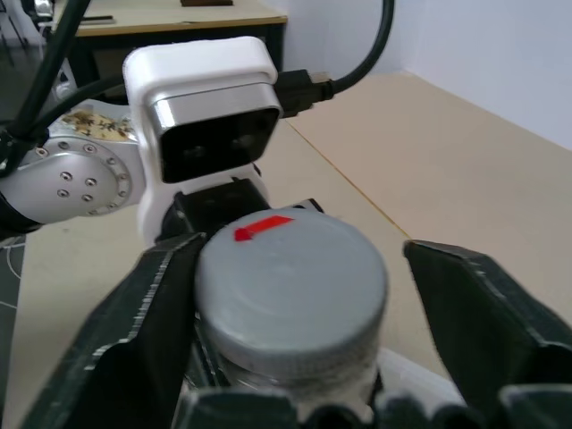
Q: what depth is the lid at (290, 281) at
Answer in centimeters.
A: 8.2cm.
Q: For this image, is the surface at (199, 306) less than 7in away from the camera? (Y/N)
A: Y.
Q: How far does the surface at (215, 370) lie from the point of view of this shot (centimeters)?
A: 8.8cm.
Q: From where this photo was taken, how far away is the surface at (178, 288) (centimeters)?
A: 7.4cm.
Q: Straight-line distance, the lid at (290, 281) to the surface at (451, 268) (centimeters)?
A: 3.6cm.
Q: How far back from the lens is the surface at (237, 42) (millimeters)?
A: 116mm.
